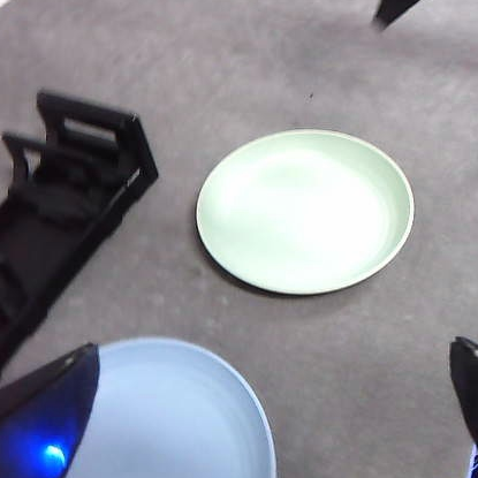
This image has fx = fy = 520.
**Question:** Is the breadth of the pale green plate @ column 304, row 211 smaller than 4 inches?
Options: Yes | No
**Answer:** No

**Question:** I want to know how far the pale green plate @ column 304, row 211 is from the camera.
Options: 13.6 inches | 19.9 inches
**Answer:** 19.9 inches

